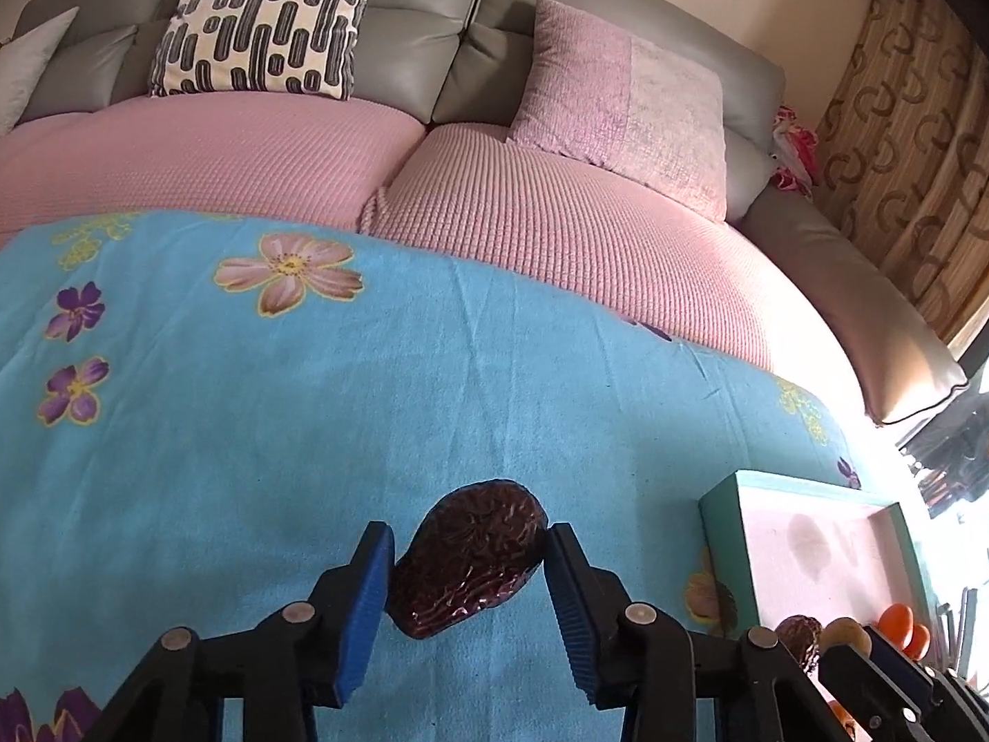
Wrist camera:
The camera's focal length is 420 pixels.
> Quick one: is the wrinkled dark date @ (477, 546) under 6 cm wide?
Yes
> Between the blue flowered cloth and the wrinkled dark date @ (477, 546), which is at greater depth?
The blue flowered cloth
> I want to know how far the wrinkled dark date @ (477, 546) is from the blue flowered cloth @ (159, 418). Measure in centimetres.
Approx. 14.3 cm
